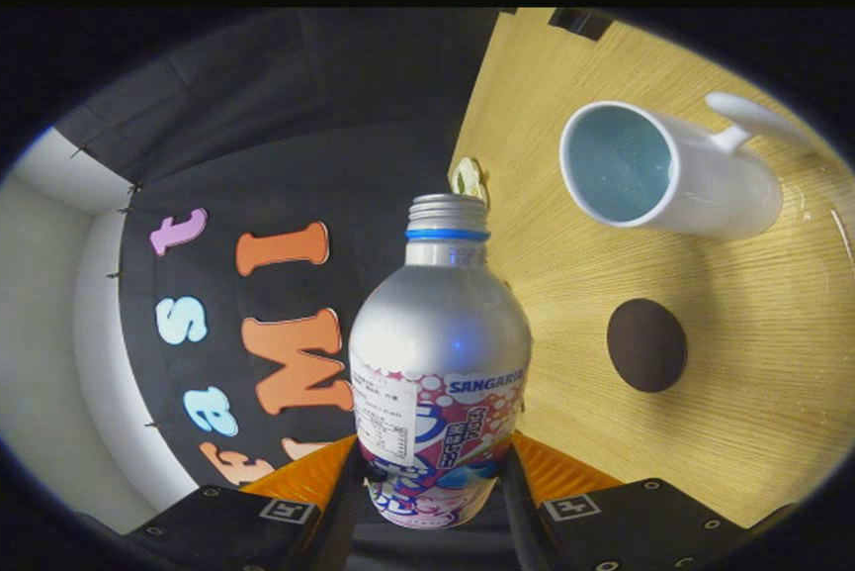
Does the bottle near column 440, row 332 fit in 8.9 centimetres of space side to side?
yep
